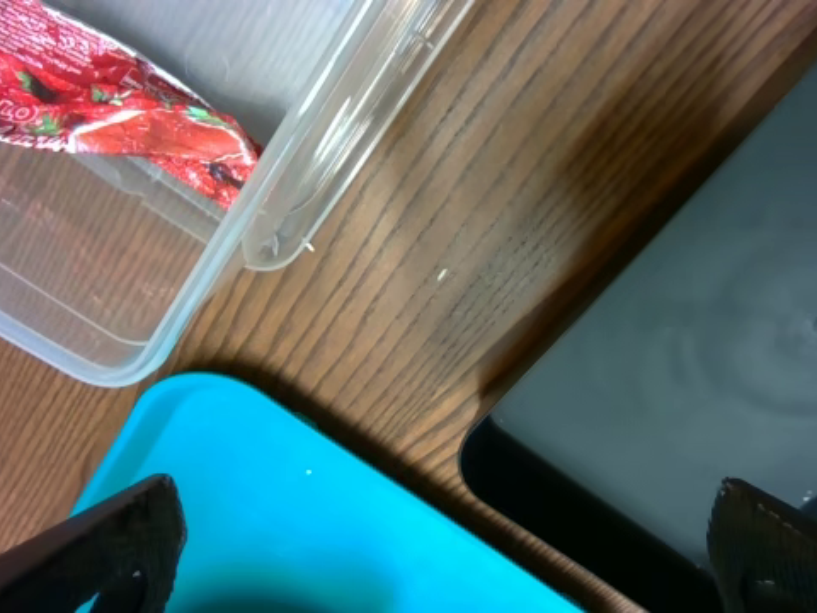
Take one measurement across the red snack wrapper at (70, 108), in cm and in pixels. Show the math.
Real size ≈ 4.5 cm
Edges: (58, 151), (94, 32)
Apparent size = √((94 − 58)² + (151 − 32)²) = 124 px
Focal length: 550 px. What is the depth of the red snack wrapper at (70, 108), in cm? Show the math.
Depth = focal length × real size ÷ apparent size = 550 × 4.5 ÷ 124 = 20.0 cm
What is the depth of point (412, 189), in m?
0.23
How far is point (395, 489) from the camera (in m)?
0.28
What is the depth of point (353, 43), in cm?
11.6
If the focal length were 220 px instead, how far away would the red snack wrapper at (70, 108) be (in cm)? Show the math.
Depth = focal length × real size ÷ apparent size = 220 × 4.5 ÷ 124 = 8.0 cm
